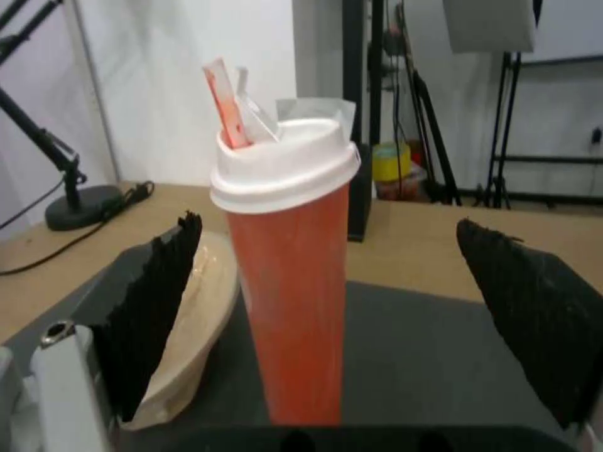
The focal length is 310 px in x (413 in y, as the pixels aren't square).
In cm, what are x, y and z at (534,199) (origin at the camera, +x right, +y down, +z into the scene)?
(187.8, -16.4, 244.2)

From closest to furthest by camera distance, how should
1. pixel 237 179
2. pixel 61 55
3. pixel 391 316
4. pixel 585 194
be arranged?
pixel 237 179
pixel 391 316
pixel 61 55
pixel 585 194

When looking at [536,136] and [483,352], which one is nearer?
[483,352]

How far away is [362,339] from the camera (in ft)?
1.126

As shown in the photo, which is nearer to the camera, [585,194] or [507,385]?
[507,385]

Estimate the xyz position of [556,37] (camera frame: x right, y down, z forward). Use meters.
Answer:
(1.758, -0.983, 2.087)

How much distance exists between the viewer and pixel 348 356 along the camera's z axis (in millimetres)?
326

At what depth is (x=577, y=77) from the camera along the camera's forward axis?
223.7 centimetres

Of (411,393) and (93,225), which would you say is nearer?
(411,393)

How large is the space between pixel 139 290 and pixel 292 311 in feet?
0.358

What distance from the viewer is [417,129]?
2325mm

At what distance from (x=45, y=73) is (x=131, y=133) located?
0.242 meters

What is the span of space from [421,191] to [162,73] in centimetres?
69.1

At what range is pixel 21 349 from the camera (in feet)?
1.164

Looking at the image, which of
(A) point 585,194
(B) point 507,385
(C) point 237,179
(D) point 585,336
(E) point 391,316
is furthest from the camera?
(A) point 585,194

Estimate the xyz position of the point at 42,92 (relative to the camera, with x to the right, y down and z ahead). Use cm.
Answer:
(-68.6, -26.7, 79.8)

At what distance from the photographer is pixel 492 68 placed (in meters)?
2.362

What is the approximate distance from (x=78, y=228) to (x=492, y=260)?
0.714 meters

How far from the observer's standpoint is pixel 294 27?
580 millimetres

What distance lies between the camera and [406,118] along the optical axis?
2539 millimetres

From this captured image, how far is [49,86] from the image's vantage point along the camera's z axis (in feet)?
2.571

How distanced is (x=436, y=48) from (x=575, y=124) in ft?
3.729

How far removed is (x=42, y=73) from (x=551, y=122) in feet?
10.165
